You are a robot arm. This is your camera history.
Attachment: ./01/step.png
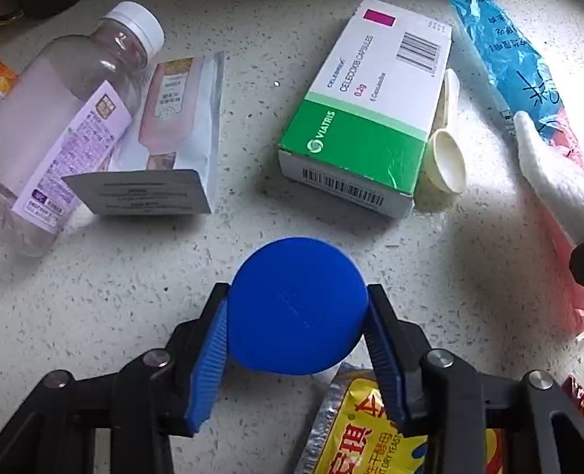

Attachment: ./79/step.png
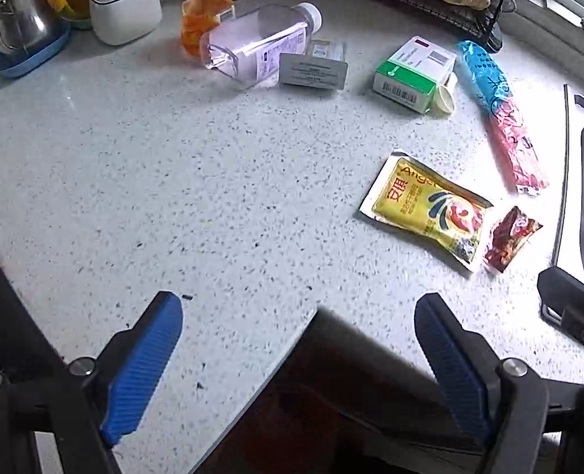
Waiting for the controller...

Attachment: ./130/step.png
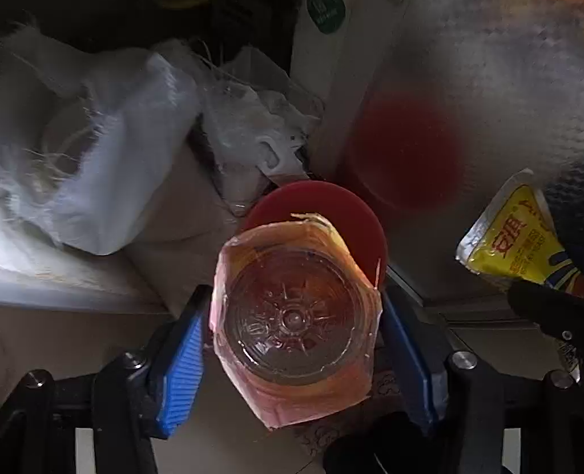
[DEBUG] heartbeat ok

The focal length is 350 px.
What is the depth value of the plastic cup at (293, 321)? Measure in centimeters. 9 centimetres
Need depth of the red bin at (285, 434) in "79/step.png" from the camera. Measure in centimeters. 82 centimetres
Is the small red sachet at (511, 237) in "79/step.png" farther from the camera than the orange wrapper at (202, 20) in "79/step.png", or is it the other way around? the orange wrapper
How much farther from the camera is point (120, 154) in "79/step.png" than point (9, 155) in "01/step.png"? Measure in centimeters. 15 centimetres
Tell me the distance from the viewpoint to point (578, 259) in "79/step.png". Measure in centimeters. 25 centimetres
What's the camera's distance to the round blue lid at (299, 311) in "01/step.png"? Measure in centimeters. 11 centimetres
